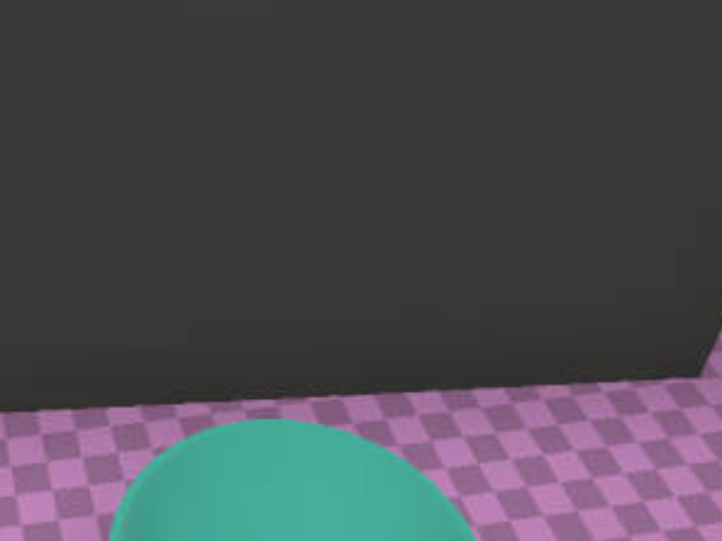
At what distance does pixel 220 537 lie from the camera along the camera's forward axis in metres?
0.407

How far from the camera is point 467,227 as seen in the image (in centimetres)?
43.4

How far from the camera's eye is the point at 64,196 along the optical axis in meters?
0.380

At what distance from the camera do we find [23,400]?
43.5cm

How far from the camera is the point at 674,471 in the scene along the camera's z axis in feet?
1.568
